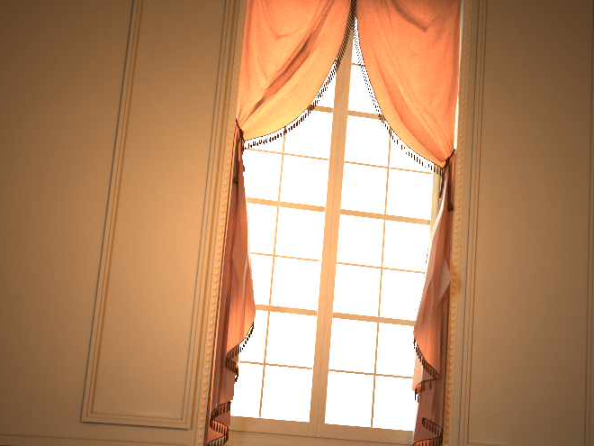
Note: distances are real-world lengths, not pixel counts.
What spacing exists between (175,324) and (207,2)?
1.83m

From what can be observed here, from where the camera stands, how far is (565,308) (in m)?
4.42

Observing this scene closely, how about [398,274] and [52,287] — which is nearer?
[52,287]

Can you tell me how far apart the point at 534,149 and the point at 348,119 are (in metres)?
1.10

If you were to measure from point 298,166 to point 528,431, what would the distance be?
78.3 inches

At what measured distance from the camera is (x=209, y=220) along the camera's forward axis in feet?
14.2

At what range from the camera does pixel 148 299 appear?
13.5 ft

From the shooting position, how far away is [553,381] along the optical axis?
4.35 m

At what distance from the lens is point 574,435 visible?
4.25 meters

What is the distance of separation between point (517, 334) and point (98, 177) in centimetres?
242

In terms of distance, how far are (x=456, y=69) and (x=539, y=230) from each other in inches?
42.5

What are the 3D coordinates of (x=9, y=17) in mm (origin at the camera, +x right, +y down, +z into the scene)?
(-1404, -1000, 3923)

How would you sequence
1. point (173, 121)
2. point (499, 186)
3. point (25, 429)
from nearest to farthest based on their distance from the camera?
point (25, 429), point (173, 121), point (499, 186)

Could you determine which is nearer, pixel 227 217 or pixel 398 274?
pixel 227 217

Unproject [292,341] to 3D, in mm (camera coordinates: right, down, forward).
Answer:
(-29, 685, 4570)

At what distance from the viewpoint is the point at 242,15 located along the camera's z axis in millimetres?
4646

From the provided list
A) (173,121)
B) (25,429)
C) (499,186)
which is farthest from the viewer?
(499,186)

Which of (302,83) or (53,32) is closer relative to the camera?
(53,32)

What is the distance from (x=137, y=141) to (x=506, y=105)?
2148mm

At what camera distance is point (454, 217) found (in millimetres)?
4615

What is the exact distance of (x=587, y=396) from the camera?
4.27 metres

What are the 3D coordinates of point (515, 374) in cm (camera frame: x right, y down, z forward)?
(120, 83, 438)

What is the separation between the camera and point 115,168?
414 cm
